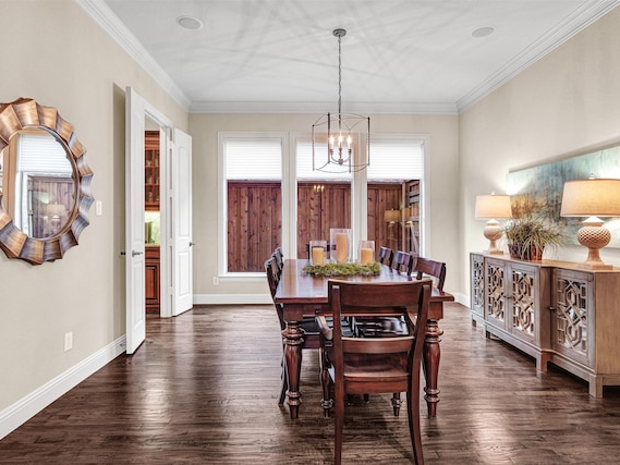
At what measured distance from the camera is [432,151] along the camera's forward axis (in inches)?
228

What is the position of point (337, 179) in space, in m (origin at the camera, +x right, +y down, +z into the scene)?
(0.41, -0.81, 6.06)

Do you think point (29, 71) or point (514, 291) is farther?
point (514, 291)

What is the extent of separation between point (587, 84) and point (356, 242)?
323 cm

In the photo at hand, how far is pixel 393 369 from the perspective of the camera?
6.30 feet

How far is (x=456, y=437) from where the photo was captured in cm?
211

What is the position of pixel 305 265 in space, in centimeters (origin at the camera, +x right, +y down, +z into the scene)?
(-4, 29, 356)

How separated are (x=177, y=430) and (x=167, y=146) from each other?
11.5 ft

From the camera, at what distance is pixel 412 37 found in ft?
12.1

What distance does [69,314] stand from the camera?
2.74m

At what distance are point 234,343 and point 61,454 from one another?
6.23ft

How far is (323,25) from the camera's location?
11.3 feet

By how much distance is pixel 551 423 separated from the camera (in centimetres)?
228

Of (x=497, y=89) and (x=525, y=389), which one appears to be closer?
(x=525, y=389)

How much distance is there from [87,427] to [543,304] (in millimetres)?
3169

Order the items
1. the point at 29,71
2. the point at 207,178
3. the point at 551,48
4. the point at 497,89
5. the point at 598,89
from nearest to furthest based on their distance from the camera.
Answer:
the point at 29,71, the point at 598,89, the point at 551,48, the point at 497,89, the point at 207,178

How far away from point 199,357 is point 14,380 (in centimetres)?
141

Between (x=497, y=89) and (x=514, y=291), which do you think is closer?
(x=514, y=291)

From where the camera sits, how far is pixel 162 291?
16.0 ft

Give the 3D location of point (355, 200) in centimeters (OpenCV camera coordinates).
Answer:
(65, -45, 571)

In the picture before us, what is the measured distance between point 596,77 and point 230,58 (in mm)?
3249

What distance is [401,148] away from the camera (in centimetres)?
582

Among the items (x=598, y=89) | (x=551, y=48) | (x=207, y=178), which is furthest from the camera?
(x=207, y=178)
